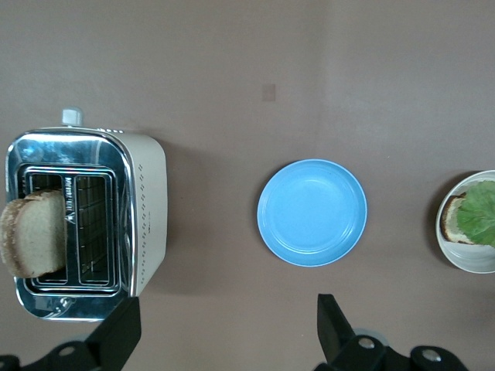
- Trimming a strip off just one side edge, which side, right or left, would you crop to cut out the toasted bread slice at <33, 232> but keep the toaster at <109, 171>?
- Left.
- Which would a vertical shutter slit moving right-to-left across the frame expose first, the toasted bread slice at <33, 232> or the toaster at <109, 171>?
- The toaster.
